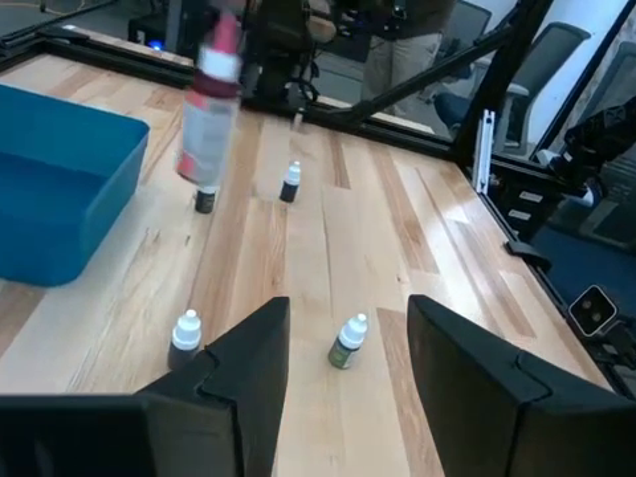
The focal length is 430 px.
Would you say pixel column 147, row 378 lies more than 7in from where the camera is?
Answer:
yep
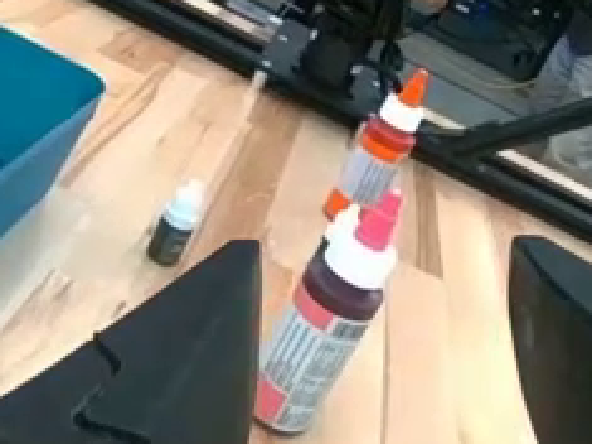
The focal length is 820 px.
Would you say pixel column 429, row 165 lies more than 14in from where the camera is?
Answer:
yep
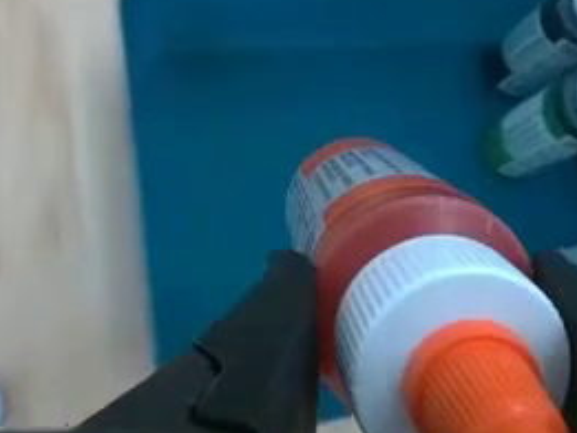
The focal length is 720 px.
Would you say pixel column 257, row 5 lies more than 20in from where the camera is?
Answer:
nope
